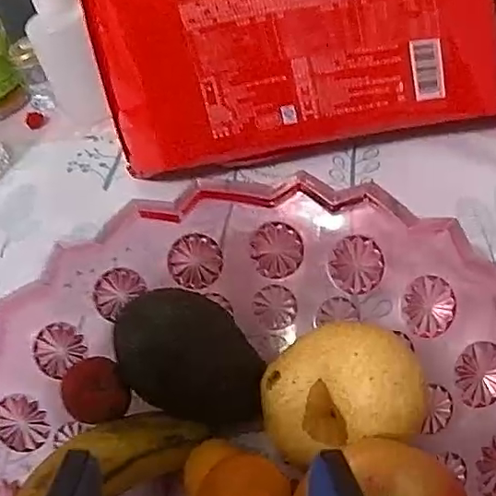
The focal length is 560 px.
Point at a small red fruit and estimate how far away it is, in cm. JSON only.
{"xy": [96, 387], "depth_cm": 25.9}
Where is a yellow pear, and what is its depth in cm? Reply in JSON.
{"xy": [345, 392], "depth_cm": 21.5}
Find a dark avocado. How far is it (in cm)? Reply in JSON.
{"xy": [183, 360], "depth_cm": 25.0}
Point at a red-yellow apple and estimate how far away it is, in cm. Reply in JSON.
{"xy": [423, 493], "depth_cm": 16.9}
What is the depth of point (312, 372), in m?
0.225
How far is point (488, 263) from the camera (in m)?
0.230
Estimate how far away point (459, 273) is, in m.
0.240
